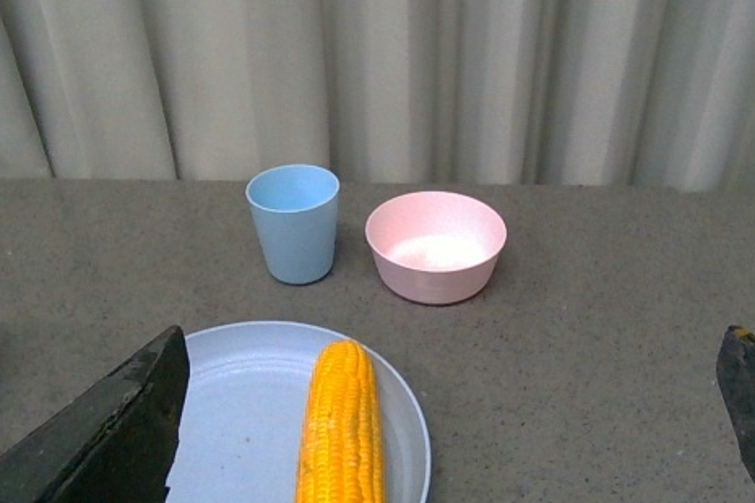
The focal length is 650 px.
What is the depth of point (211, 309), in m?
0.53
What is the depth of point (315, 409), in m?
0.38
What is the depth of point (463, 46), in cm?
66.7
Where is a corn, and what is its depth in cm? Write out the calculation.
Pixel: (341, 489)
Endpoints: (299, 458), (384, 461)
Span in pixels = sqrt((384 - 299)^2 + (461 - 458)^2) = 85 px
Physical span ≈ 4.6 cm
Distance = focal length * physical span / span in pixels = 650 * 4.6 / 85 = 35.2 cm
